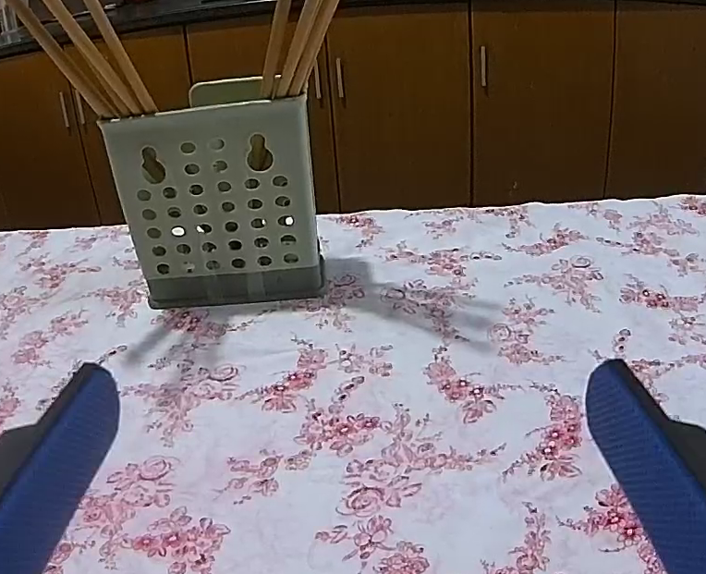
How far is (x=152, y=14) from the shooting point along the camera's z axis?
4.465 feet

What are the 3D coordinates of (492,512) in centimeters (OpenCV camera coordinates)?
(6.1, 10.2, 23.4)

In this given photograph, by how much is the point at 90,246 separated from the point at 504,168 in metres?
1.277

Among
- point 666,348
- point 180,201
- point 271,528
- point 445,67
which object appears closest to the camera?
point 271,528

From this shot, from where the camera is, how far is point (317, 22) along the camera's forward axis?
0.280m

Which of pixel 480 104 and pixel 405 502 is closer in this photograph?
pixel 405 502

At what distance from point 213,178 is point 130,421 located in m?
0.155

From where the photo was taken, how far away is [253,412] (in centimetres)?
30.0

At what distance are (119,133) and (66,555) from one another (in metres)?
0.240

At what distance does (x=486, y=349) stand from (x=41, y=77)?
1.579 metres

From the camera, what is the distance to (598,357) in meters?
0.317

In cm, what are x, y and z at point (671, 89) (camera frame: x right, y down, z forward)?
(91.8, -53.9, 137.0)

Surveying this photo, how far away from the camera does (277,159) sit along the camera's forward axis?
1.103 feet

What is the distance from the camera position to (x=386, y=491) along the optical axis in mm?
251

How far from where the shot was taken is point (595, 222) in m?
0.457

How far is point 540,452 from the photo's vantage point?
0.260 metres

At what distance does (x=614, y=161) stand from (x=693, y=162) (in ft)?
0.925

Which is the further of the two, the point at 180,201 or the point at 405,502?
the point at 180,201

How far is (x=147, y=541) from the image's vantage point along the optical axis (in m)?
0.229

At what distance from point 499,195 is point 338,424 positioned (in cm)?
139.4

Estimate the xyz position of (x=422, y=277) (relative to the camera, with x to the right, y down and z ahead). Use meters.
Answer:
(0.050, -0.006, 0.405)

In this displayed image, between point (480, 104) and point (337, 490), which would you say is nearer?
point (337, 490)

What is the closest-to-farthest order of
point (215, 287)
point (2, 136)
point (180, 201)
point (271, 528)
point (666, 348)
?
1. point (271, 528)
2. point (666, 348)
3. point (180, 201)
4. point (215, 287)
5. point (2, 136)
